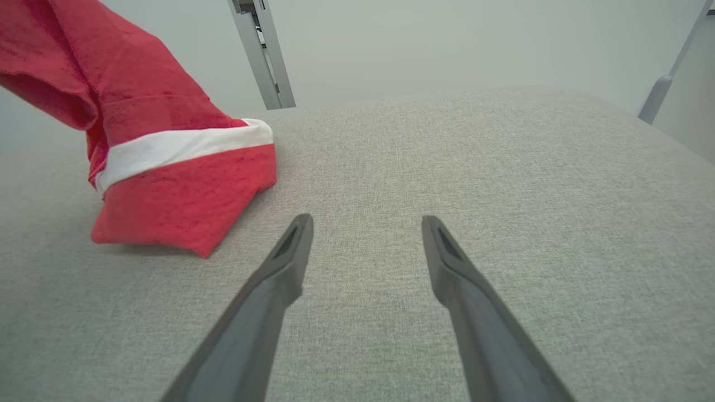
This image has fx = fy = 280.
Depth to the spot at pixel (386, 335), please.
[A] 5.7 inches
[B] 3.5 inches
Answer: A
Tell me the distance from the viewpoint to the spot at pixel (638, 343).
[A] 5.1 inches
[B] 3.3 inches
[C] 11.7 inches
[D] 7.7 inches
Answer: A
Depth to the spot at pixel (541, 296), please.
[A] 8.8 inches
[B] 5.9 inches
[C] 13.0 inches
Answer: B
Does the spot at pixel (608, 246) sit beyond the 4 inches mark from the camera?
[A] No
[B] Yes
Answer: B
